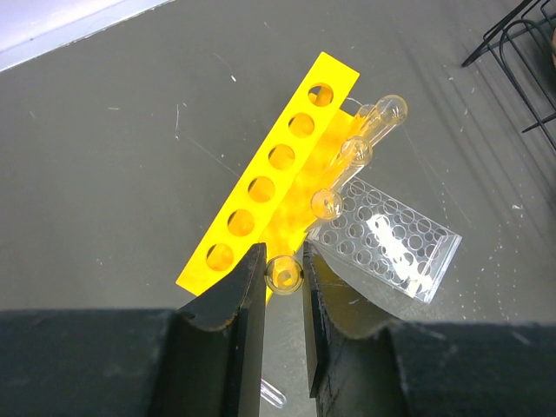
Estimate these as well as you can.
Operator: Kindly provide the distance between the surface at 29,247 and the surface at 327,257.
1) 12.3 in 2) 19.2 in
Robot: 1
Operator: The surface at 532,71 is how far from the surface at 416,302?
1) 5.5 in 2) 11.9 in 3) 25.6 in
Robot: 2
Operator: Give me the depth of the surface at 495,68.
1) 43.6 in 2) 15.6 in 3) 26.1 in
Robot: 2
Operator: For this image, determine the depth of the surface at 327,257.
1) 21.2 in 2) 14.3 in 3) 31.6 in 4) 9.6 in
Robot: 2
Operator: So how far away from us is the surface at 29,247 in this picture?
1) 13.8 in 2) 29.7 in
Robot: 1
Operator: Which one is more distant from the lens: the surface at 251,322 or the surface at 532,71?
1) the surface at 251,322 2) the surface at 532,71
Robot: 2
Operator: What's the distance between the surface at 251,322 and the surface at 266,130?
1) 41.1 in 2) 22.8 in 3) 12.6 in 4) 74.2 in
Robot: 3
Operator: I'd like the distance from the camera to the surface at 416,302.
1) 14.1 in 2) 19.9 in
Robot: 1
